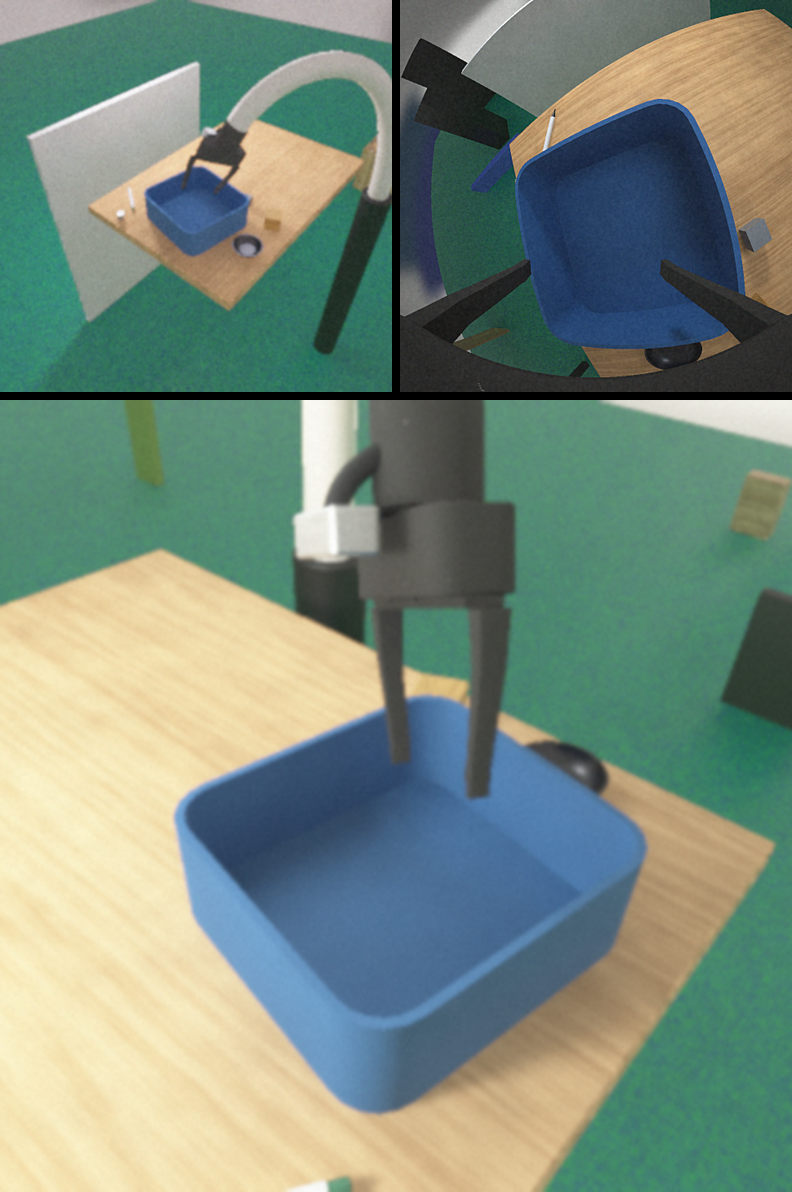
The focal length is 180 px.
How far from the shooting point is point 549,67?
1.409 ft

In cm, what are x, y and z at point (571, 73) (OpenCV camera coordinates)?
(-8.3, -39.3, 47.9)

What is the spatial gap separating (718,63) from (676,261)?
1.040ft

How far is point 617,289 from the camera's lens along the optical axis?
228 millimetres

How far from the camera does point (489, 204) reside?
5.720ft

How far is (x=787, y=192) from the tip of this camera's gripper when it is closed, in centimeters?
25.9

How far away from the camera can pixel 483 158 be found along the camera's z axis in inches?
75.98

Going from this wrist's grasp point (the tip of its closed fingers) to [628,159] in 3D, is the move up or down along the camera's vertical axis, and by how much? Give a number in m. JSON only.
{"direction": "up", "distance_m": 0.106}

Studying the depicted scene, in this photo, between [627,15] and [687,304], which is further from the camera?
[627,15]

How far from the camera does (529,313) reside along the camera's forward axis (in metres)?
1.37

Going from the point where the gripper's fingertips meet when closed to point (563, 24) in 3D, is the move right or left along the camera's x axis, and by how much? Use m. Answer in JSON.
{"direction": "left", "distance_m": 0.090}

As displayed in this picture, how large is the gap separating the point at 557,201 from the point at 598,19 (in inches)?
19.57

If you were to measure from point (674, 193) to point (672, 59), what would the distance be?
0.769 feet

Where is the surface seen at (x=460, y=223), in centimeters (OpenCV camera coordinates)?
(-200.1, 40.1, 211.4)

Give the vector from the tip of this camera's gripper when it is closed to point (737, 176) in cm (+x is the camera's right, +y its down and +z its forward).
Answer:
(17.8, -8.0, 5.0)

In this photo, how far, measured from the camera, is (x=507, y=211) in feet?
5.20

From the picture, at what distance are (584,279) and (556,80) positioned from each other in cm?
56.0

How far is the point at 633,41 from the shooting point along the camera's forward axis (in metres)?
0.42

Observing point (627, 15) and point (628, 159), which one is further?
point (627, 15)

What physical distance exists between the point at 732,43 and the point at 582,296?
520 millimetres

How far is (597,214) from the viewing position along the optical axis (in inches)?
9.96

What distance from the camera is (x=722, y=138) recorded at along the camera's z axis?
0.19 meters

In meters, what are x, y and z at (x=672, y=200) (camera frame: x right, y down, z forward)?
(0.096, 0.006, 0.209)

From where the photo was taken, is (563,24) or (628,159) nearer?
(628,159)

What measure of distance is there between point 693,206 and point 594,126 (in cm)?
14.9
